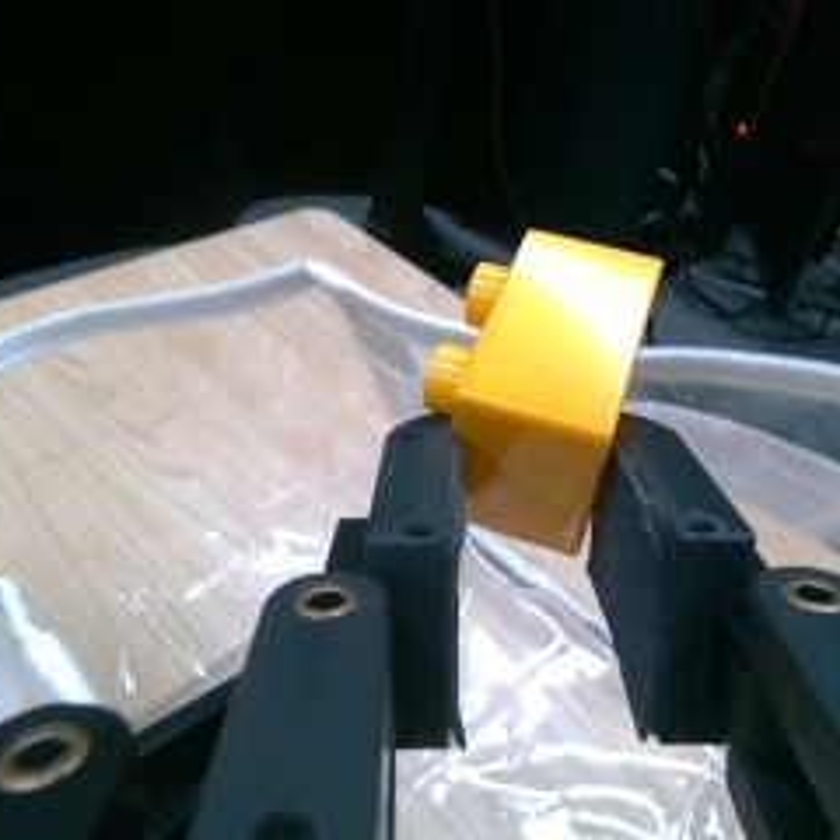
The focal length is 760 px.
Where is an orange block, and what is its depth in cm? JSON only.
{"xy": [547, 383], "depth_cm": 10.5}
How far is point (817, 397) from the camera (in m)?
0.208
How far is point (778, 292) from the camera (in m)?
1.650
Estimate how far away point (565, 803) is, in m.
0.303
